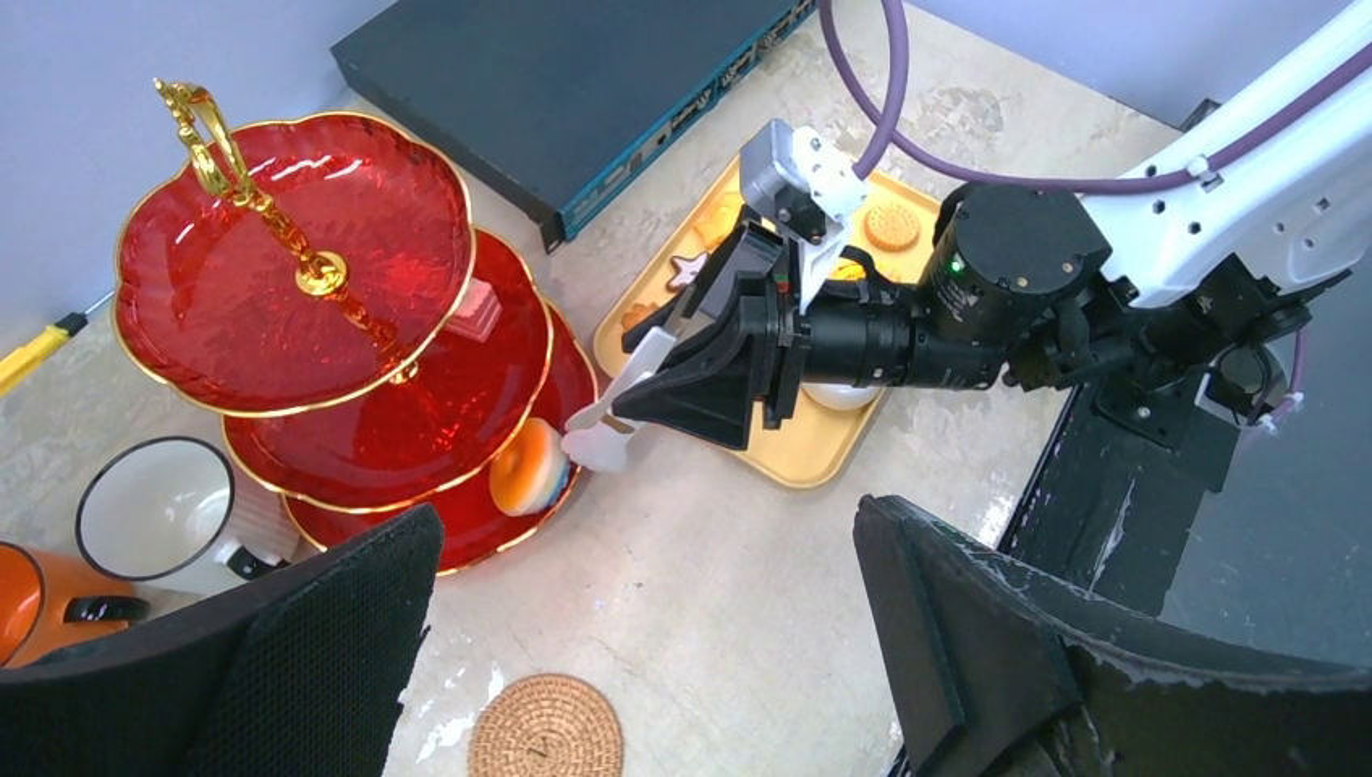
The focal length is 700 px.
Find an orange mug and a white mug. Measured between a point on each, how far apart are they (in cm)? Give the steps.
Orange mug: at (63, 606), depth ≈ 40.5 cm
White mug: at (183, 530), depth ≈ 42.6 cm
Difference across the image ≈ 6.8 cm
Depth difference = 42.6 - 40.5 = 2.1 cm
Straight-line distance = √(difference across the image² + depth difference²) = √(6.8² + 2.1²) = 7.1 cm
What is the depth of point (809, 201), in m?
0.288
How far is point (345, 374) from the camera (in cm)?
30.7
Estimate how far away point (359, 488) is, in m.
0.384
